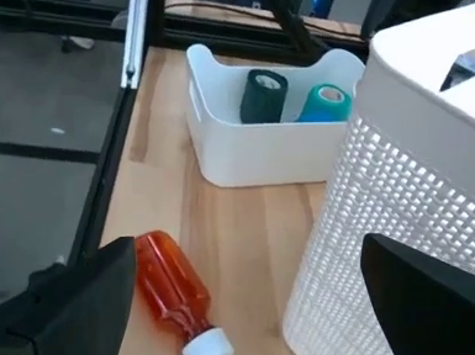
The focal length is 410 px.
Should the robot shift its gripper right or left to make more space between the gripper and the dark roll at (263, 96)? left
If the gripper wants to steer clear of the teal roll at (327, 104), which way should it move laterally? left
